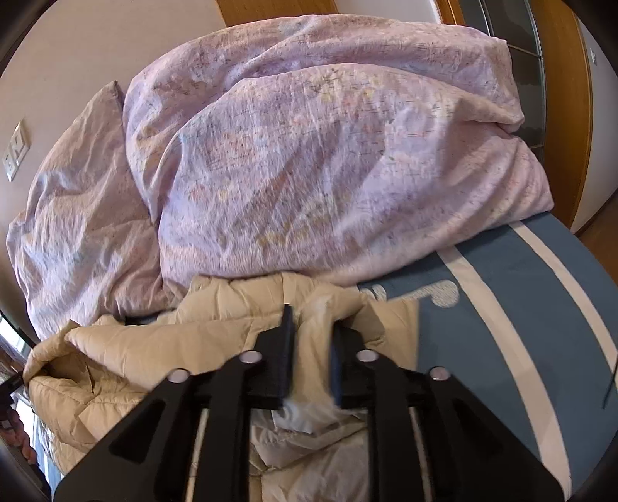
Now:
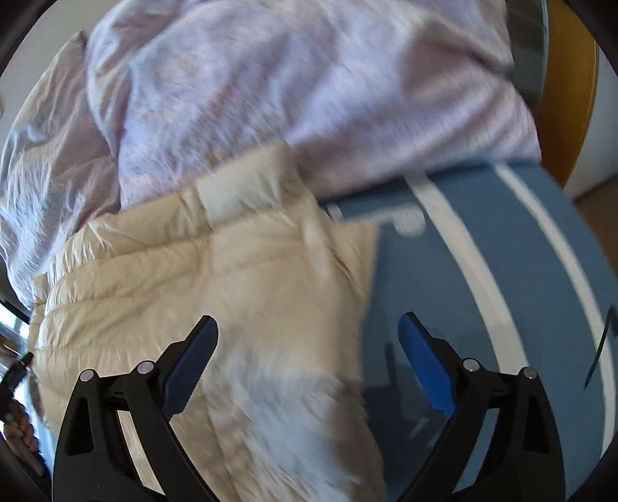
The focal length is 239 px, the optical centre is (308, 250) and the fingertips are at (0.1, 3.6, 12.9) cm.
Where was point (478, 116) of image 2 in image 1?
[499, 185]
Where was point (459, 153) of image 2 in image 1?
[485, 223]
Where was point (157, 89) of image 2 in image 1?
[208, 166]
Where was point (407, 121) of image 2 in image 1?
[442, 202]
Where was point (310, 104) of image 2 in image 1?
[358, 192]
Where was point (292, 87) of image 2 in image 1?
[342, 175]
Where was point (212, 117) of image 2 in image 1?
[266, 202]
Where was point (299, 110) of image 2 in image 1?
[348, 197]
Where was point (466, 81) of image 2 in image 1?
[488, 152]
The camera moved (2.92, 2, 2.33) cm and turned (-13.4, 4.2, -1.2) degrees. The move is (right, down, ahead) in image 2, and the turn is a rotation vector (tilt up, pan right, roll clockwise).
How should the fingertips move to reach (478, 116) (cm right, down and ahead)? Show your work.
Same point in image 1: (499, 185)
Lens distortion: too large to triangulate
Depth by eye ≈ 15.9 cm
Right of the camera ≈ 16.4 cm
Down from the camera ≈ -12.9 cm
From the fingertips = (right, down, depth) - fingertips = (16.4, -12.9, 15.9) - (0.1, 3.6, 12.9) = (16.3, -16.5, 3.0) cm
Between the fingers? no
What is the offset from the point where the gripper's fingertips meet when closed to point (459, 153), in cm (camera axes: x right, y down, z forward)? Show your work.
Same point in image 1: (485, 223)
Lens distortion: too large to triangulate
Depth by eye ≈ 18.8 cm
Right of the camera ≈ 15.0 cm
Down from the camera ≈ -9.6 cm
From the fingertips = (right, down, depth) - fingertips = (15.0, -9.6, 18.8) - (0.1, 3.6, 12.9) = (14.9, -13.2, 5.9) cm
Between the fingers? no
